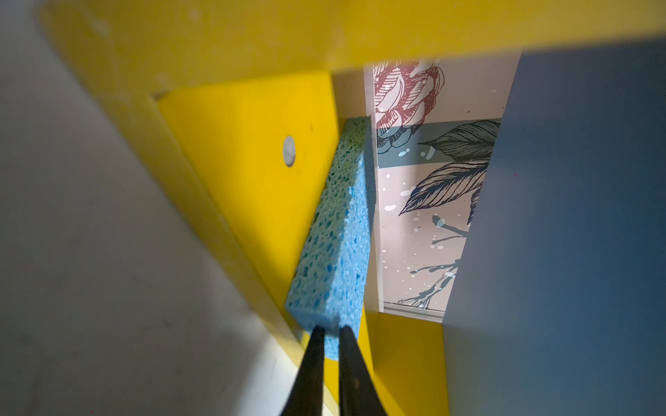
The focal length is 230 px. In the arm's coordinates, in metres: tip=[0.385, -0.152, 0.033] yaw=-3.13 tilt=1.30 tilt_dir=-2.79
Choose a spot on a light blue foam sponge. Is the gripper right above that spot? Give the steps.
Light blue foam sponge: at (324, 298)
Spot straight below the gripper: (297, 331)
Error right in the image ~ -0.010 m, after correcting for the viewing angle (in raw pixels, the point is right of the landing spot)
Error up in the image ~ 0.021 m
Image right, in the arm's axes = (cos(yaw), sin(yaw)) = (cos(-3.13), sin(-3.13)) = (-1.000, -0.012)
Image up, in the arm's axes = (-sin(yaw), cos(yaw)) = (0.012, -1.000)
Move = error right * image right + error up * image up = -0.010 * (-1.000, -0.012) + 0.021 * (0.012, -1.000) = (0.010, -0.021) m
New position = tip + move = (0.385, -0.152) + (0.010, -0.021) = (0.395, -0.173) m
Distance to move = sqrt(0.010**2 + (-0.021)**2) = 0.023 m
Lined up (within 0.02 m)? 0.023 >= 0.02, so no
